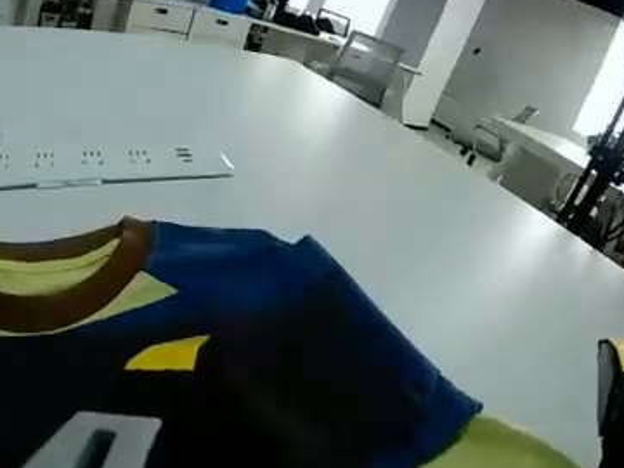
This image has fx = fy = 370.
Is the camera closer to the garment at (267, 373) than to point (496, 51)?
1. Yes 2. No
1
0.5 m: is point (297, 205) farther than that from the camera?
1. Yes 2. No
2
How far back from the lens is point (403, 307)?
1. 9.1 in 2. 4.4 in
1
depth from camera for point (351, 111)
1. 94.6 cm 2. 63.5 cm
2
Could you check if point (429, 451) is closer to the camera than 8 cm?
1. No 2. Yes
1
